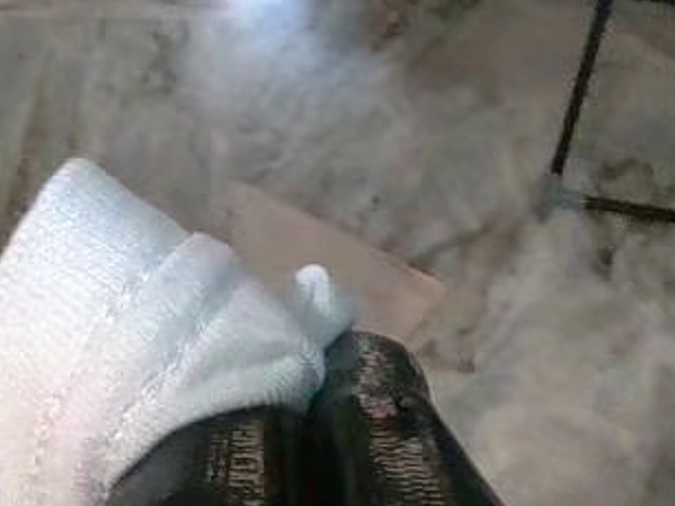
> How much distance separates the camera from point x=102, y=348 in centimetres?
7.6 centimeters
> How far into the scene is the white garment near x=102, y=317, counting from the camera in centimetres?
7.8 centimeters
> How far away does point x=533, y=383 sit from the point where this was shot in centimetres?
102.9 centimeters
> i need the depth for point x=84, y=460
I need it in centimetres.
7.6 centimeters
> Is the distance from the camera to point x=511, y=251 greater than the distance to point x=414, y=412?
yes
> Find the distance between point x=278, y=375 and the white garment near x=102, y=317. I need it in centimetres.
1.7 centimeters
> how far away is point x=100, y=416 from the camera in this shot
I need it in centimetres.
7.5 centimeters
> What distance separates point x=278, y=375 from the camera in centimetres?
7.5 centimeters
